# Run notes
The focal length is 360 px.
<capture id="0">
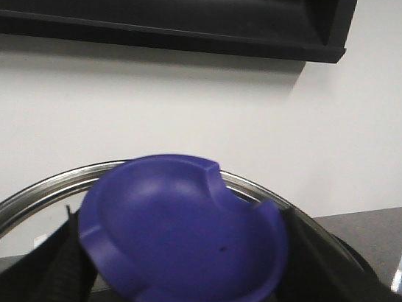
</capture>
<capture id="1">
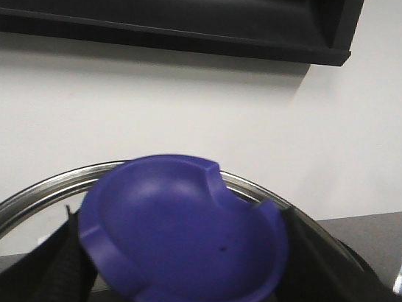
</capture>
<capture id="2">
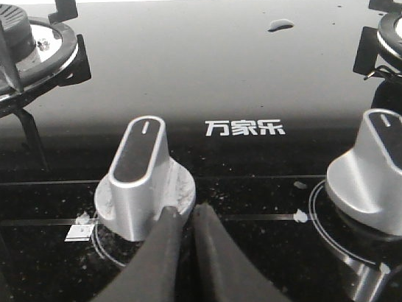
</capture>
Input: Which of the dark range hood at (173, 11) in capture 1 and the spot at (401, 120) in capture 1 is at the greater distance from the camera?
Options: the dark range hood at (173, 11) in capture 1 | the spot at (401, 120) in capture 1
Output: the spot at (401, 120) in capture 1
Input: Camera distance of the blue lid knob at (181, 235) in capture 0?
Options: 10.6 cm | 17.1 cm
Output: 10.6 cm
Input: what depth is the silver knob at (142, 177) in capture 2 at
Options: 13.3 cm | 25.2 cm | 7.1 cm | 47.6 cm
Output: 13.3 cm
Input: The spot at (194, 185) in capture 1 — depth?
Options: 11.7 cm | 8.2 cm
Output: 11.7 cm
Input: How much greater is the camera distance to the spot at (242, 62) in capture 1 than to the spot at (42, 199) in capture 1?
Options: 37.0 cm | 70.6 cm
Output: 37.0 cm
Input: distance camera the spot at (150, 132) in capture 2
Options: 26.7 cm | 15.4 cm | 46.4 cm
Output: 15.4 cm
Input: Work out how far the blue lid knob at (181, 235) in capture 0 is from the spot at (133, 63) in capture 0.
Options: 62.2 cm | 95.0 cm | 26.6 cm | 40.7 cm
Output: 40.7 cm
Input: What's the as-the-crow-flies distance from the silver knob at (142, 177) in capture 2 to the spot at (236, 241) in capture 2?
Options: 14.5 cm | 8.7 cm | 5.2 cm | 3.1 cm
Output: 5.2 cm
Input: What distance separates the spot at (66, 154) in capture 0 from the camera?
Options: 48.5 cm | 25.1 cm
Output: 48.5 cm
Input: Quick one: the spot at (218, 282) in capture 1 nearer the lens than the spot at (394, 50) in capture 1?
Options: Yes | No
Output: Yes
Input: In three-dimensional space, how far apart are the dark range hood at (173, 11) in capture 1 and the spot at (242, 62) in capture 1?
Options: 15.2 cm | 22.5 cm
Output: 15.2 cm
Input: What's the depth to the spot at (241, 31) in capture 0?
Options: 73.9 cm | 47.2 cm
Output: 47.2 cm
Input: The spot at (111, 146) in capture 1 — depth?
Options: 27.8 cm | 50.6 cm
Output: 50.6 cm
